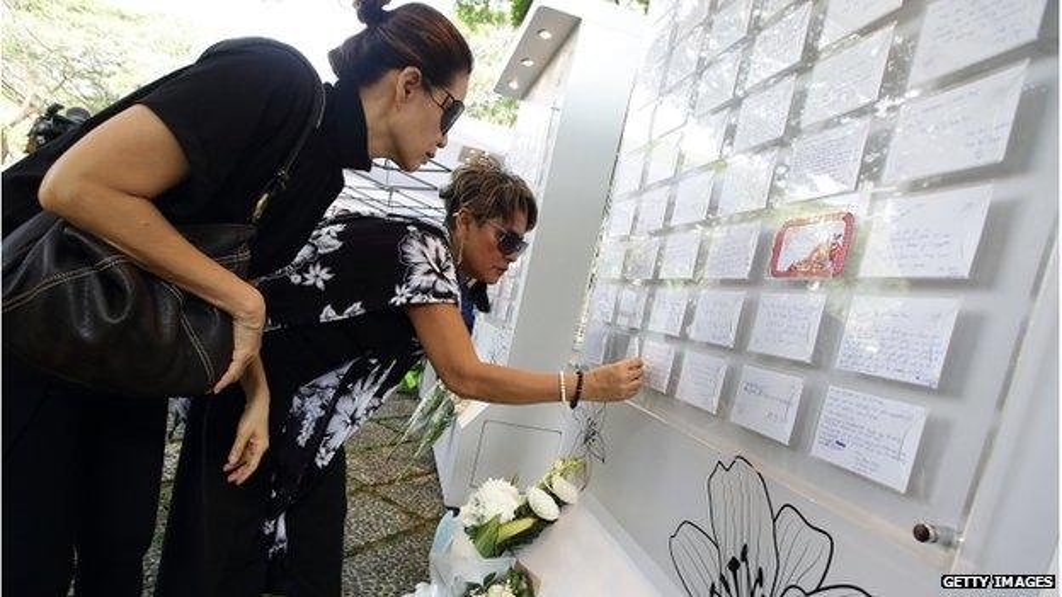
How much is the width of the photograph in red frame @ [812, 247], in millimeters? 109 millimeters
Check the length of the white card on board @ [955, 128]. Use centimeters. 16.9 centimeters
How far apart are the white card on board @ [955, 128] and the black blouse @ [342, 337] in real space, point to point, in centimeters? 85.5 centimeters
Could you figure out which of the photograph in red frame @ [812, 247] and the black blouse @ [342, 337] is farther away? the black blouse
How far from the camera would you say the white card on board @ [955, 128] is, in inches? 31.0 inches
